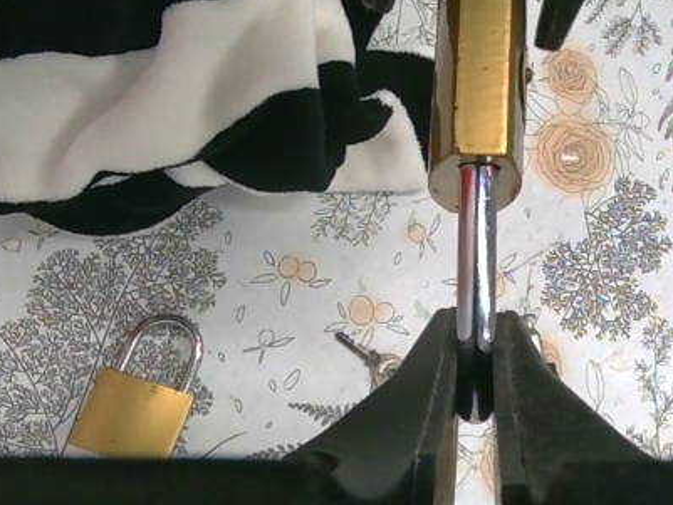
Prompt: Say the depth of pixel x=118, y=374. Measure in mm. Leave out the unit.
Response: 305

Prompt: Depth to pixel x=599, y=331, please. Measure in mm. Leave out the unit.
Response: 326

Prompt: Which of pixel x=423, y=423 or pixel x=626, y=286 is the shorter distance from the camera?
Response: pixel x=423, y=423

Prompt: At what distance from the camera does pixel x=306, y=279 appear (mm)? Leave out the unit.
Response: 325

